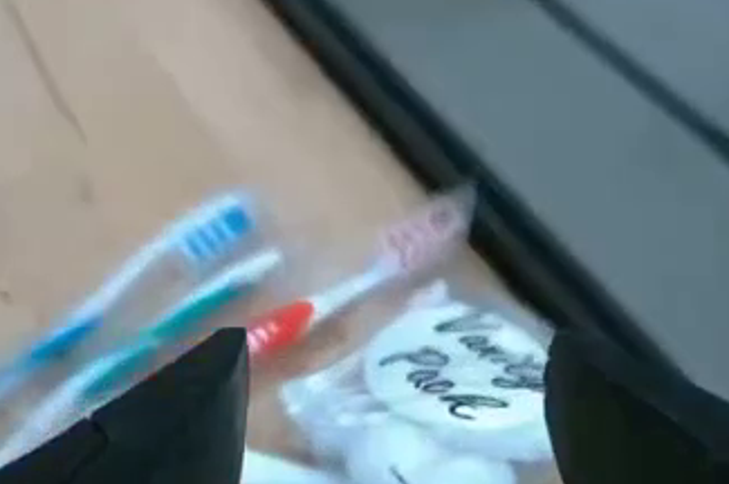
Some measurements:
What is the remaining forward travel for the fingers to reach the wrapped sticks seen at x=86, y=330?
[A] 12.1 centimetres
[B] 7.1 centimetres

[A] 12.1 centimetres

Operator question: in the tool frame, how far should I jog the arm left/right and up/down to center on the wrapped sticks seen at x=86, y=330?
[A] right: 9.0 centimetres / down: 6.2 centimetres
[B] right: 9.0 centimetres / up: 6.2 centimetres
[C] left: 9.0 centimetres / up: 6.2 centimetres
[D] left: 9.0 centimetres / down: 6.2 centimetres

[D] left: 9.0 centimetres / down: 6.2 centimetres

